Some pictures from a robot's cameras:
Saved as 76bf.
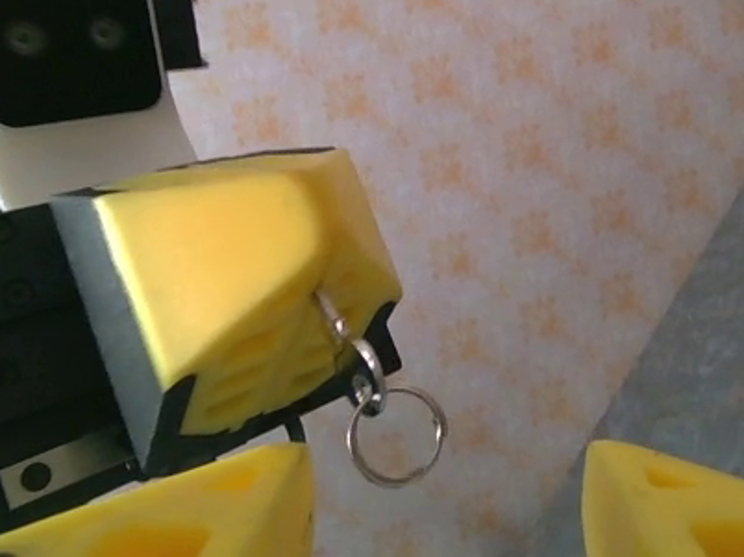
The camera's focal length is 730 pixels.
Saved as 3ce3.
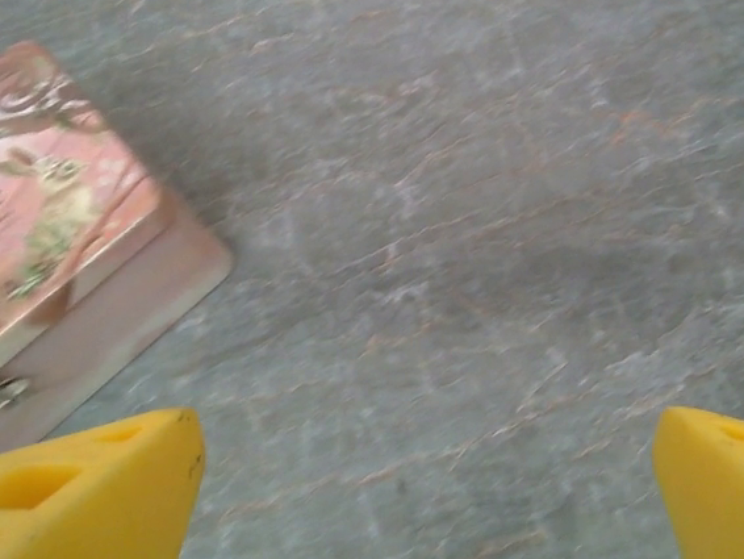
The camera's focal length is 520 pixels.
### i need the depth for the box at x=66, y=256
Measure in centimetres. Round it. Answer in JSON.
{"result_cm": 24}

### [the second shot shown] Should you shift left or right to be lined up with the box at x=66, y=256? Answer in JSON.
{"result": "left"}

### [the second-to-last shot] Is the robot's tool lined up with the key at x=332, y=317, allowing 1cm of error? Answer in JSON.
{"result": false}

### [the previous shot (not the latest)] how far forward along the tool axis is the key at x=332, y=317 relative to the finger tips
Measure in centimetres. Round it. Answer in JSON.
{"result_cm": 4}

